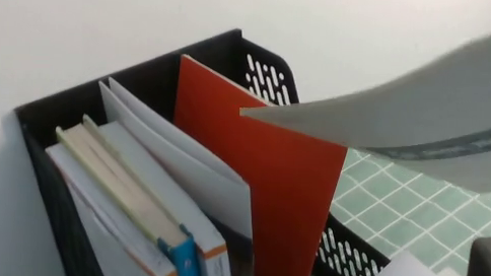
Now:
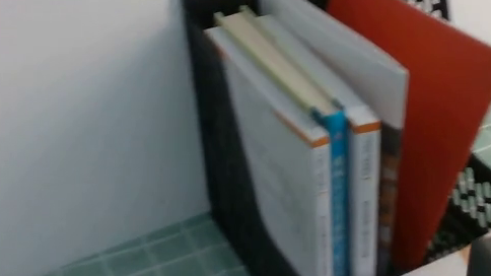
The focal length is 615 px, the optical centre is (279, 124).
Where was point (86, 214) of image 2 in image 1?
out of view
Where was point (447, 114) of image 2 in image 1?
[299, 205]
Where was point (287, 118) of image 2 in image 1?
[133, 252]
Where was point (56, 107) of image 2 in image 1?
out of view
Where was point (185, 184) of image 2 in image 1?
out of view
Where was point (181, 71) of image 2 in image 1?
[25, 183]
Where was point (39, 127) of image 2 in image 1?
out of view
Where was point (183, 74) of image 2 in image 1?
[28, 185]
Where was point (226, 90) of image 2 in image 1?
[73, 209]
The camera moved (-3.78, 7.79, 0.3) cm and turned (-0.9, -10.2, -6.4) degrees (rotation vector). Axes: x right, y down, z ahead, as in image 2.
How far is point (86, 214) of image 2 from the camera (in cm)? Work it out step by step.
Match in image 1: out of view, so can't triangulate
Estimated depth: about 65.4 cm
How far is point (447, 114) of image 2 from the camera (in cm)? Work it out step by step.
Match in image 1: (299, 205)
Lens distortion: small
With the camera's turn undone = (299, 205) rotated by (0.9, 10.2, 6.4) degrees = (401, 205)
Disparity in y = 205 - 114 = 91 px
Pixels from centre = 205 - 124 = 81 px
Depth = (focal length * move down - pixels from centre * move ahead) / disparity = (615 * 7.79 - 81 * 0.3) / 91 = (4790.85 - 24.3) / 91 = 4766.55 / 91 = 52.4 cm
